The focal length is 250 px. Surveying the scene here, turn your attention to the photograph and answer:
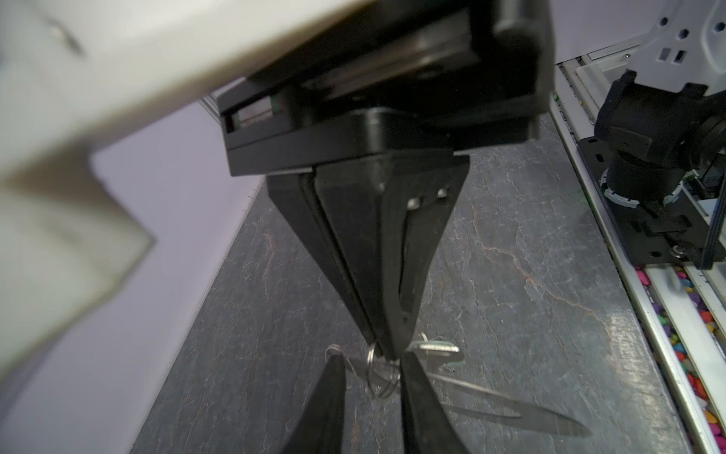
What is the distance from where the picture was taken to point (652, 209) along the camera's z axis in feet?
0.96

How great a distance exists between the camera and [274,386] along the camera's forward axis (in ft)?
1.24

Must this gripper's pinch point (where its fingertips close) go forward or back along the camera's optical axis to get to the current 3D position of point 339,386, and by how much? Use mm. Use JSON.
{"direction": "back", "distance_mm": 17}

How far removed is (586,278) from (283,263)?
0.48 m

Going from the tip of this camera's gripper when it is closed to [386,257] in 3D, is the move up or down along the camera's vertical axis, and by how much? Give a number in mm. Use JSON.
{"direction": "up", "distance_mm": 42}

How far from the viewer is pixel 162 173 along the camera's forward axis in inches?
21.85

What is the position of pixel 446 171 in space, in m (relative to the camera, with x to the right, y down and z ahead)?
(0.026, -0.016, 0.083)

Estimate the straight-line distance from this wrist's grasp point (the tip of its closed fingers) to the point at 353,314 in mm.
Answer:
19

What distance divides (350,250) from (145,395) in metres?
0.64

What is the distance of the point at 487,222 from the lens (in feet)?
1.25

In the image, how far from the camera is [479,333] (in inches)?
12.03

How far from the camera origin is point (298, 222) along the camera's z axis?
0.276ft

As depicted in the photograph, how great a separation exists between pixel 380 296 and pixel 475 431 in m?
0.27

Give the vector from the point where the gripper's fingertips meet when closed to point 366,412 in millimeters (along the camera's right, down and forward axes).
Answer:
(0, 163, 214)

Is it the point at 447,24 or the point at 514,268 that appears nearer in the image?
the point at 447,24

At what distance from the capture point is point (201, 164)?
2.086ft

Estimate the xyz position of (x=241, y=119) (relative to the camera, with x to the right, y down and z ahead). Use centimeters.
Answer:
(-4.2, -3.2, 8.5)

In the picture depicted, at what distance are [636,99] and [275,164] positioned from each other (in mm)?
326

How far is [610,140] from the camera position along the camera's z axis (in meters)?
0.26

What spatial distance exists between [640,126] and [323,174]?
31.7cm

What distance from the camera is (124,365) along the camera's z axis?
45.7 centimetres

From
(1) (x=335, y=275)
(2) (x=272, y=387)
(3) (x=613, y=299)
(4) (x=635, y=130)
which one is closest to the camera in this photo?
(1) (x=335, y=275)

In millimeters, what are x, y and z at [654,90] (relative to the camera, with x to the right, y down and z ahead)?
(248, -108, 219)

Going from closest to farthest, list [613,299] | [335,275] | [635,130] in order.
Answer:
[335,275], [635,130], [613,299]

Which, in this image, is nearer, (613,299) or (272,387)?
(613,299)

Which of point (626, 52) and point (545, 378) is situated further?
point (626, 52)

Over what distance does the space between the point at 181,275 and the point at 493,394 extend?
2.038 feet
